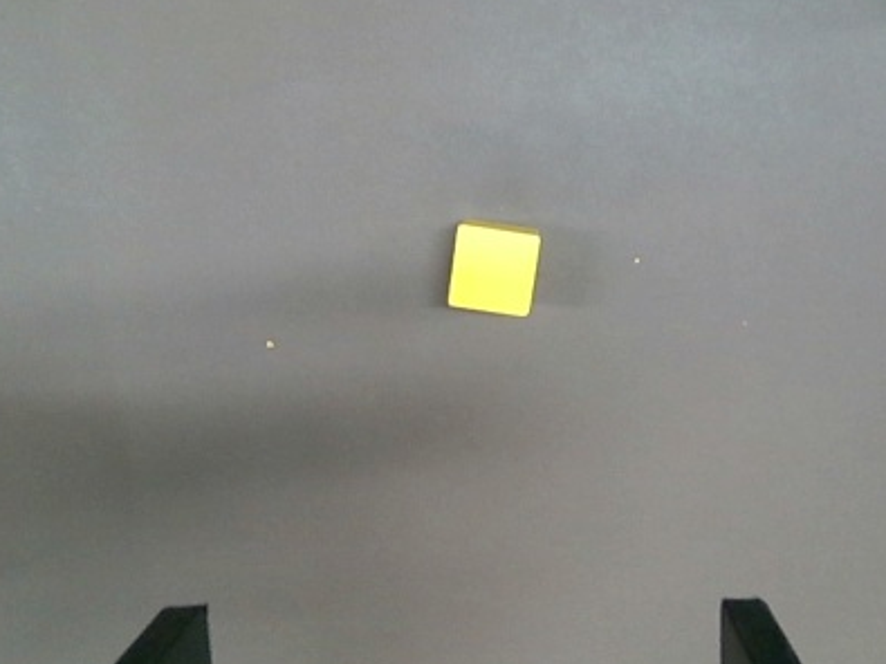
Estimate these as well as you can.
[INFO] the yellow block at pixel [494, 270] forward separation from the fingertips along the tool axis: 35 centimetres.
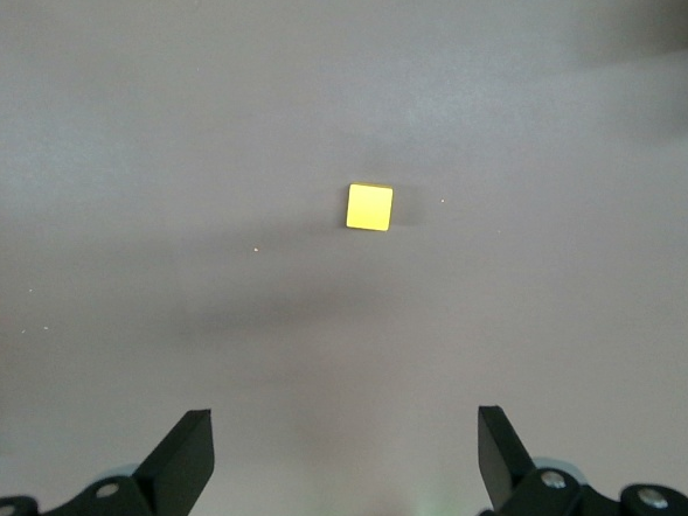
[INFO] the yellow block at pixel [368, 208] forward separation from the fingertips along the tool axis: 37 centimetres.
